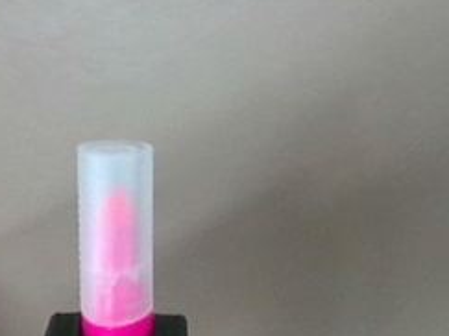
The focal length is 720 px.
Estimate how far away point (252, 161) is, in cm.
38.1
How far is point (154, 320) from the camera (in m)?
0.15
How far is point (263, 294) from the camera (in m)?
0.39
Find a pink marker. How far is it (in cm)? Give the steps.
Location: (111, 167)
Opposite edges: (84, 332), (152, 332)
Apparent size = 152 - 84 = 68 px
Physical size: about 1.4 cm
Distance from the camera = focal length * physical size / apparent size = 720 * 1.4 / 68 = 14.8 cm
